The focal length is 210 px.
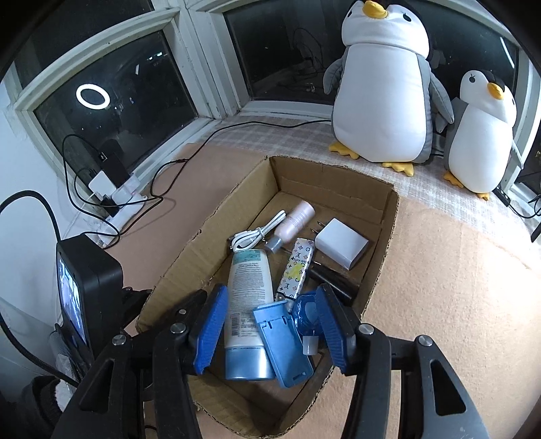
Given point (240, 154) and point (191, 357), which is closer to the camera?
point (191, 357)

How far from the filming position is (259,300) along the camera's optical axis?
18.4cm

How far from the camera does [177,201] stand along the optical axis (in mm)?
342

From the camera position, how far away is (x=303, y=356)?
0.522ft

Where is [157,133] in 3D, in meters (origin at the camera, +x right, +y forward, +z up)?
(-0.291, 0.432, 0.258)

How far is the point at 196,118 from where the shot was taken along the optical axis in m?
0.500

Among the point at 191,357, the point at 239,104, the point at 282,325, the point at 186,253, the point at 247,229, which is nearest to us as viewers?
the point at 191,357

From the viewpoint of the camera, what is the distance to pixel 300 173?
25.2 centimetres

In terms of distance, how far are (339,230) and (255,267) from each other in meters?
0.095

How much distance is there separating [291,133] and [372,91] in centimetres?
20.5

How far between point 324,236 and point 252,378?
0.150m

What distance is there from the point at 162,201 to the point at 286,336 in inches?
12.86

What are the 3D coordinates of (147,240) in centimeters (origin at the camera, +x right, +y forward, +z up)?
(-20.8, 30.7, -1.0)

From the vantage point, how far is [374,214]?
0.224 m

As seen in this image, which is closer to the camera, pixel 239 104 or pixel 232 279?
pixel 232 279

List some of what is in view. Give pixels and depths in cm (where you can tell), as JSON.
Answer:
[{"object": "white lotion tube", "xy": [248, 297], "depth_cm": 18.5}, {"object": "small clear blue bottle", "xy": [307, 317]}, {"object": "open cardboard box", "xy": [385, 232]}]

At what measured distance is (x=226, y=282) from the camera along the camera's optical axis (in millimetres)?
233

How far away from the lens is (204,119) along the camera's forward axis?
498mm
